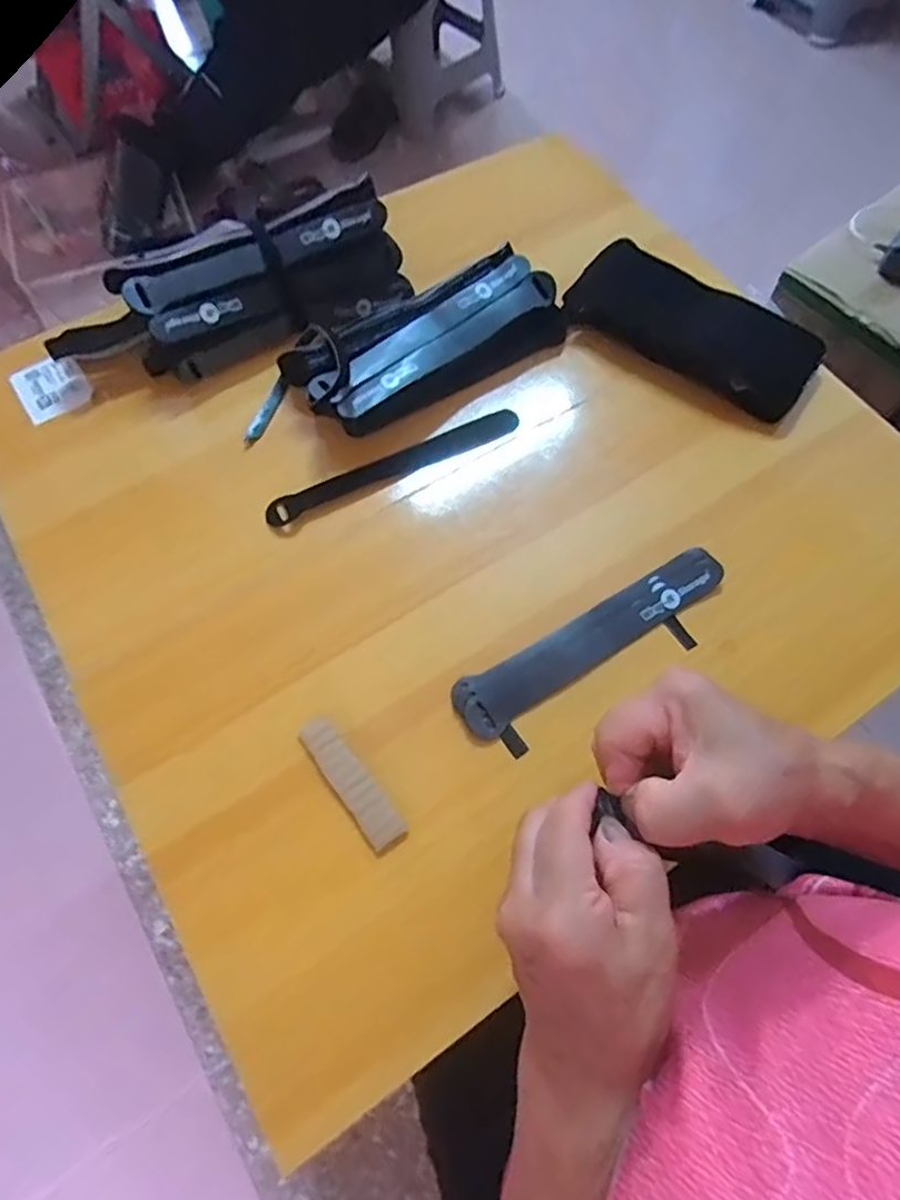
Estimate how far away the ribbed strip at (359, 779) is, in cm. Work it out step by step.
Endpoints: (310, 722), (395, 846)
Real size: about 8.8 cm
Size in the image = sqrt((395 - 310)^2 + (846 - 722)^2) = 150 px
Focal length: about 630 px
Distance from the camera = focal length * real size / size in the image = 630 * 8.8 / 150 = 37.0 cm
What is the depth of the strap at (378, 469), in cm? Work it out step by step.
Endpoints: (264, 520), (517, 415)
Real size: about 20.2 cm
Size in the image = sqrt((517 - 264)^2 + (520 - 415)^2) = 274 px
Distance from the camera = focal length * real size / size in the image = 630 * 20.2 / 274 = 46.4 cm
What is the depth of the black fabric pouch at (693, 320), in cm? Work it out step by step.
Endpoints: (581, 273), (805, 387)
Real size: about 20.6 cm
Size in the image = sqrt((805 - 581)^2 + (387 - 273)^2) = 251 px
Distance from the camera = focal length * real size / size in the image = 630 * 20.6 / 251 = 51.7 cm
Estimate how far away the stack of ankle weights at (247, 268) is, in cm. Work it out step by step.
Endpoints: (47, 354), (387, 221)
Real size: about 27.8 cm
Size in the image = sqrt((387 - 47)^2 + (354 - 221)^2) = 365 px
Distance from the camera = focal length * real size / size in the image = 630 * 27.8 / 365 = 48.0 cm
